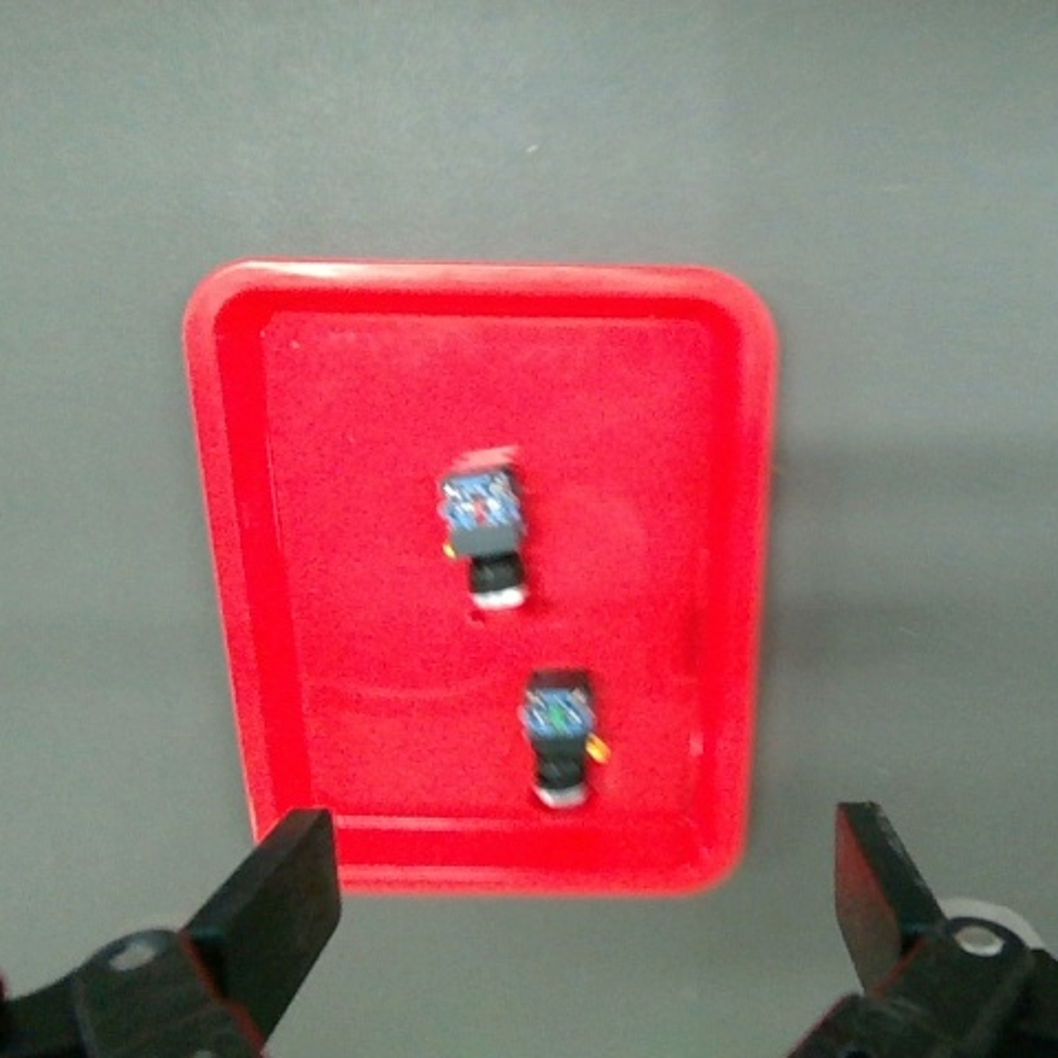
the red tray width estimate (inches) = 10.3
